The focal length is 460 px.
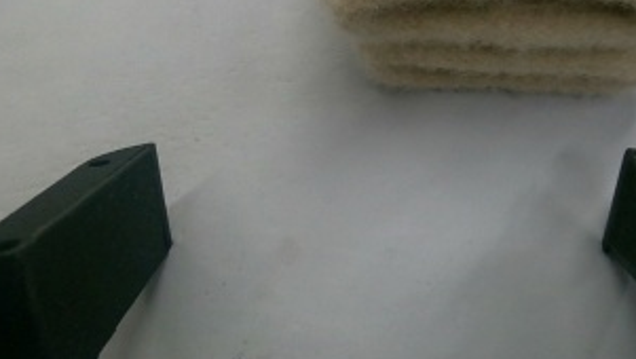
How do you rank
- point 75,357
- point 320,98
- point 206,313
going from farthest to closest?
1. point 320,98
2. point 206,313
3. point 75,357

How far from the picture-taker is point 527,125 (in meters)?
0.109

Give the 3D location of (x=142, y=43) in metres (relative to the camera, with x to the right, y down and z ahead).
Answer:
(-0.046, -0.036, 0.125)

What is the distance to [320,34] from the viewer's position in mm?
124

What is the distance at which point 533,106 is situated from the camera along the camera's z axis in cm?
11.1

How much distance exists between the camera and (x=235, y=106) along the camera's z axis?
0.375ft

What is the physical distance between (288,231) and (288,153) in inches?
0.76

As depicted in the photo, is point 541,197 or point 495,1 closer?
point 495,1

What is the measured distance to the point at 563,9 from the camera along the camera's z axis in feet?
0.256

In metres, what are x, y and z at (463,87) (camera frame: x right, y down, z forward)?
(0.035, -0.022, 0.106)

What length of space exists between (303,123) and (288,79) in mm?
14

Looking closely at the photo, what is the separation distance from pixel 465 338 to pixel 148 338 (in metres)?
0.061

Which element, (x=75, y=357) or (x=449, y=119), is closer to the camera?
(x=75, y=357)

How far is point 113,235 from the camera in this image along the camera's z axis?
0.073 meters

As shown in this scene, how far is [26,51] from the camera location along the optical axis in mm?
125

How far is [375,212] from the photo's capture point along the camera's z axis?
10.0 centimetres

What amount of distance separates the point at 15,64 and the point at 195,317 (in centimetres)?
8.4
